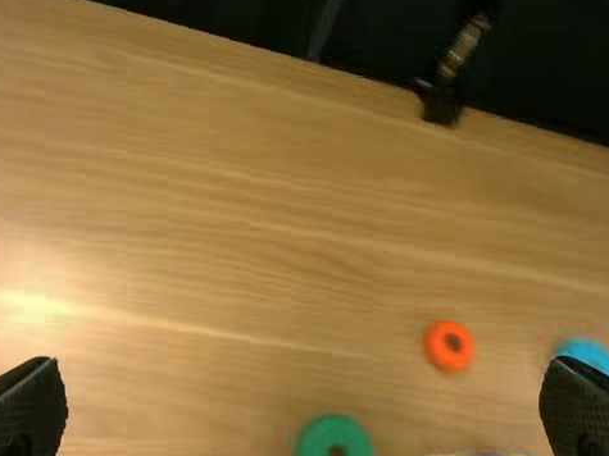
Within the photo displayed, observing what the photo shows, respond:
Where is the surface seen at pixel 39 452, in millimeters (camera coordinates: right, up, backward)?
(-39, -33, -73)

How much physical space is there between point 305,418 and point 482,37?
1.828 feet

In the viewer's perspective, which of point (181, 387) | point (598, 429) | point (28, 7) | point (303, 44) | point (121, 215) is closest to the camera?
point (598, 429)

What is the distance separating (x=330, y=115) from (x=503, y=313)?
26.9 cm

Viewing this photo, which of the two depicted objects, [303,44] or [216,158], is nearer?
[216,158]

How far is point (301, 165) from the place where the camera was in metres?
0.498

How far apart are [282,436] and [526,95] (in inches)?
24.52

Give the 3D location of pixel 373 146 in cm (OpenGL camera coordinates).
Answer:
(7.5, 8.8, -54.4)

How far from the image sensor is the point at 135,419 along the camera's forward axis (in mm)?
333

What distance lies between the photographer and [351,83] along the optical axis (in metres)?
0.589

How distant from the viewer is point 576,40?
669 millimetres

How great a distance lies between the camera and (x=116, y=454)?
0.319m

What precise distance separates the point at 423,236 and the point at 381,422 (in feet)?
0.620

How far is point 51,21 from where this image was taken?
1.632 feet

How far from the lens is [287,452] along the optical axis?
1.154 ft

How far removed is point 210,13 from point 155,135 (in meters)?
0.286

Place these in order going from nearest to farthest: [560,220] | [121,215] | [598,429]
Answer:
[598,429]
[121,215]
[560,220]

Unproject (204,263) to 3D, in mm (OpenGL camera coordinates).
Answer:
(-82, -29, -410)

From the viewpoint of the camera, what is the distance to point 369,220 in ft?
1.596

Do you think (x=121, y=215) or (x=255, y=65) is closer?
(x=121, y=215)

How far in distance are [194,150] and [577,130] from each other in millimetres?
622

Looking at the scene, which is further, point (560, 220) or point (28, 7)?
point (560, 220)

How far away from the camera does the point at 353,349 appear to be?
0.410 meters
